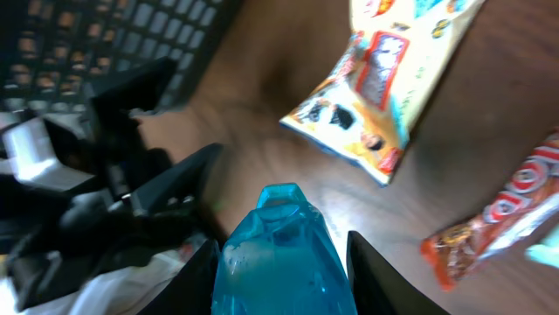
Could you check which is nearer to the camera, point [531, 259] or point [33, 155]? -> point [33, 155]
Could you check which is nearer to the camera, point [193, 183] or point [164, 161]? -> point [193, 183]
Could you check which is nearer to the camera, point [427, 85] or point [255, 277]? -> point [255, 277]
